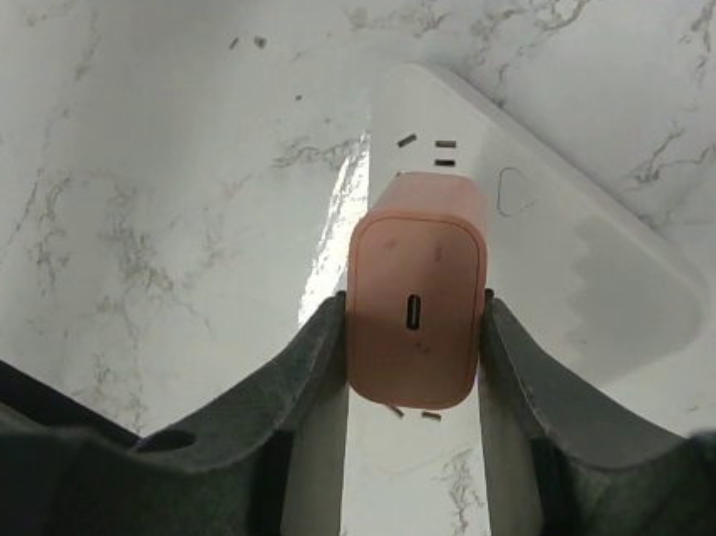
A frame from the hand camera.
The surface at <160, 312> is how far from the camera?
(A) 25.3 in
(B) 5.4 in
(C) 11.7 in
(C) 11.7 in

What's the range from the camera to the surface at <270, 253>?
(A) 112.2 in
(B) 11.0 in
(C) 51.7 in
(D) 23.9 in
(B) 11.0 in

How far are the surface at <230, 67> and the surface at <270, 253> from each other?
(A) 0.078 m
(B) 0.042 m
(A) 0.078 m

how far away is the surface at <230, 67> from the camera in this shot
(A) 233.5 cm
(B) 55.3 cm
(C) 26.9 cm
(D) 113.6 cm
(C) 26.9 cm

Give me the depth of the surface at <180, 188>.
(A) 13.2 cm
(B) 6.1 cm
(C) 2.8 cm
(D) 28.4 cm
(D) 28.4 cm

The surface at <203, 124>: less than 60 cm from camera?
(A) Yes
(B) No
(A) Yes

